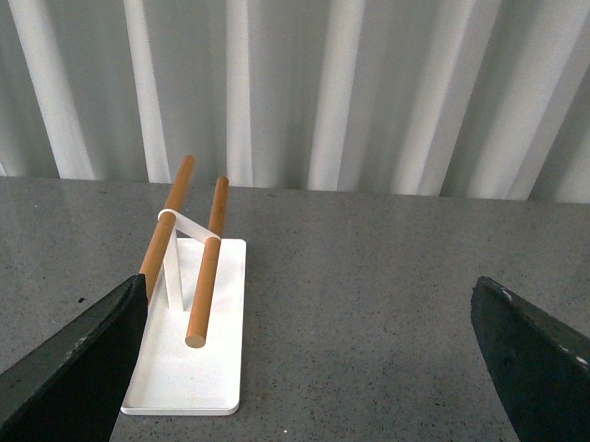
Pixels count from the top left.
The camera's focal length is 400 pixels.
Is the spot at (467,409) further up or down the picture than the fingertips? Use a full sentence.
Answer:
The spot at (467,409) is further down in the picture.
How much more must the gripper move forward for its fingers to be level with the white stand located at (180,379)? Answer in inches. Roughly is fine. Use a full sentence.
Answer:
Depth-wise, along the approach, the white stand located at (180,379) lies in front of the fingers by 7in.
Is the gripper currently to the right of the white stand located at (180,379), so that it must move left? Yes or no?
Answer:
Yes.
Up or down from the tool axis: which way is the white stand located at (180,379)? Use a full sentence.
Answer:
In the end effector's frame, the vertical direction toward the white stand located at (180,379) is down.
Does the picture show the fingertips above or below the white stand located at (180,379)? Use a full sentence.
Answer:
In the picture, the fingertips are above the white stand located at (180,379).
